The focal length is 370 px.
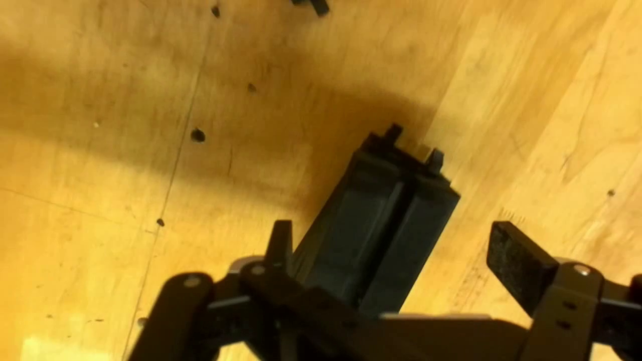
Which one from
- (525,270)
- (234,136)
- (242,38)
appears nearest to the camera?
(525,270)

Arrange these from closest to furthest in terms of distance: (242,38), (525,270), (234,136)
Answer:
1. (525,270)
2. (242,38)
3. (234,136)

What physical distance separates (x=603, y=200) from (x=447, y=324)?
258 mm

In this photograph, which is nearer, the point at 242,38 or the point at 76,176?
the point at 242,38

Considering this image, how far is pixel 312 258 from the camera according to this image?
0.224 meters

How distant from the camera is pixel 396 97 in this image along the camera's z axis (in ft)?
0.805

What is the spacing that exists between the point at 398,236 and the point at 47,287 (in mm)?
266

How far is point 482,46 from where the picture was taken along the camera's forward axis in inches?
9.33

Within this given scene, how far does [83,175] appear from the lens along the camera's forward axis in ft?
0.828

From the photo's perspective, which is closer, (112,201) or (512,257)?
(512,257)

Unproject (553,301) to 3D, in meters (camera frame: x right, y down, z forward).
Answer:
(0.058, 0.030, 0.093)

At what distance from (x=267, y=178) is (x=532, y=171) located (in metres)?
0.191

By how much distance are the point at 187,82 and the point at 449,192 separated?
0.176 metres

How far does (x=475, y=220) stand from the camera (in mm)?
278

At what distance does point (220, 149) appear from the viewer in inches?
9.89

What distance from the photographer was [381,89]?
24.3cm

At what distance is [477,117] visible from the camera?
0.828ft

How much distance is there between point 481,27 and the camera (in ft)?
0.765

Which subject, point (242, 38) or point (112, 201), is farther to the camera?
point (112, 201)

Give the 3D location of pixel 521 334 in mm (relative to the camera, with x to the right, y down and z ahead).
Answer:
(49, 37, 90)

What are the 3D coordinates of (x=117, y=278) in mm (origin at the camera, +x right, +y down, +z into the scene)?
(-156, 73, 281)

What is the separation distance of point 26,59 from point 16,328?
0.686 feet

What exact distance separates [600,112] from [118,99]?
0.324 metres
